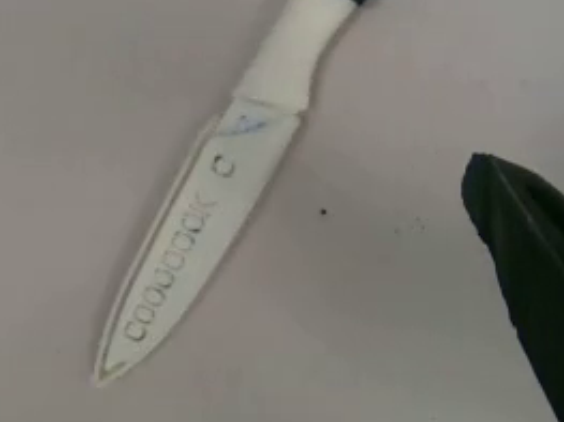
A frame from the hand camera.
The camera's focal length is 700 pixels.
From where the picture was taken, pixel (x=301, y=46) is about 24 cm away.
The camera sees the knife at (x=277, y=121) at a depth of 25 cm.
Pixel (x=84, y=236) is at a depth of 26 cm.
